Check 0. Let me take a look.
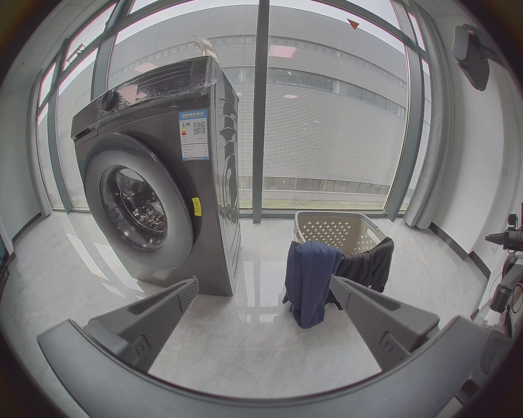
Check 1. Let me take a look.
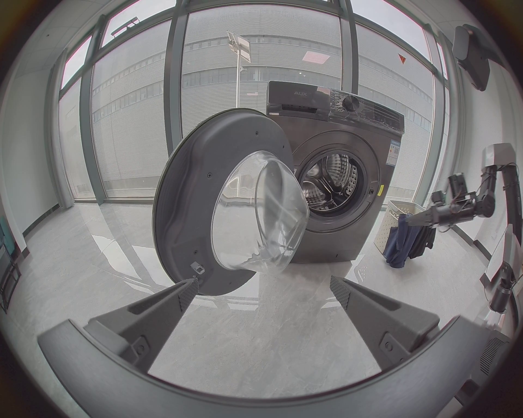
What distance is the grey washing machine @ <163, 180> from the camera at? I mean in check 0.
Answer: 27.5 cm from the camera.
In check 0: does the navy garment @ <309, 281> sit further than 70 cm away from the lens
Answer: no
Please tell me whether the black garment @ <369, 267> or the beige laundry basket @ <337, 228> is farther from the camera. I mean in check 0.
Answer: Looks like the beige laundry basket.
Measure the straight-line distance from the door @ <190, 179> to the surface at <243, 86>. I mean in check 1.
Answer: 120.8 cm or so.
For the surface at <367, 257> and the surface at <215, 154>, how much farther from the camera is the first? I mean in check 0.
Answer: Around 8.9 cm, I think.
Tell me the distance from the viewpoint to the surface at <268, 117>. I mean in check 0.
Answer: Around 91.9 cm.
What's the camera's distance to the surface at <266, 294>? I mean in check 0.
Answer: It's 61.1 cm away.
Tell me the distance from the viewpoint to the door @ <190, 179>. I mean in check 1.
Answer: The depth is 17.6 cm.
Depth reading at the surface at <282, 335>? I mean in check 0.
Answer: I'd say 43.6 cm.
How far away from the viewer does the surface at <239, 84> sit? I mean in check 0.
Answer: Maybe 76.4 cm.
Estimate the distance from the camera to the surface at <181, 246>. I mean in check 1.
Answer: Around 19.0 cm.
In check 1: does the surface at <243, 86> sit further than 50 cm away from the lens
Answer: yes
